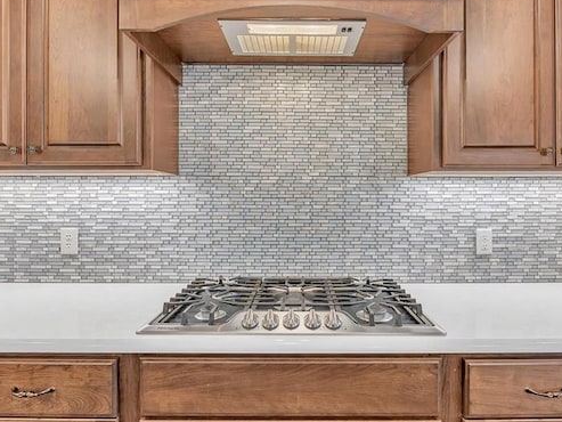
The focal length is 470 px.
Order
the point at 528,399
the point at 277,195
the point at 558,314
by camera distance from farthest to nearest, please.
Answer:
1. the point at 277,195
2. the point at 558,314
3. the point at 528,399

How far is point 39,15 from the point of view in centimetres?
145

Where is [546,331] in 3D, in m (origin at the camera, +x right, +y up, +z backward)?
(0.68, -0.31, -1.18)

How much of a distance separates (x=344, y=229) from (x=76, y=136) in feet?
3.21

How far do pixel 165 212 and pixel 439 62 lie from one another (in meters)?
1.11

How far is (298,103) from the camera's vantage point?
1796mm

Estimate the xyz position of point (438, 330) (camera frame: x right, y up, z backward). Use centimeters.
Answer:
(39, -29, -115)

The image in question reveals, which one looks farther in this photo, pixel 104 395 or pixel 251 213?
pixel 251 213

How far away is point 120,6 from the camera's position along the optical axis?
127cm

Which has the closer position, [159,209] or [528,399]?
[528,399]

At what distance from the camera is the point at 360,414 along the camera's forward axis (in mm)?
1148

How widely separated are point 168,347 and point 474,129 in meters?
1.06

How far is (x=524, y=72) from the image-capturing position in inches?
54.9

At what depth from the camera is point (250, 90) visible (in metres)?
1.80

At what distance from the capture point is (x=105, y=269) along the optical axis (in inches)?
72.2

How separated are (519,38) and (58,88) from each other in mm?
1395

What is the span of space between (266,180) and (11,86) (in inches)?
34.4

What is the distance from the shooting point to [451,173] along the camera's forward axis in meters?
1.56

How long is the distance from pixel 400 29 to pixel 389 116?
410 millimetres

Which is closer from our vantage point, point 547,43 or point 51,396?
point 51,396

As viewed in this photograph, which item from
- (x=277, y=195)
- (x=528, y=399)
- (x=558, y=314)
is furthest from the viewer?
(x=277, y=195)

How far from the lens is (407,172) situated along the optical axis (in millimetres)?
1781

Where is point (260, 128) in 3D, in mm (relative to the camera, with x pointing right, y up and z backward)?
(-77, 315, -1806)
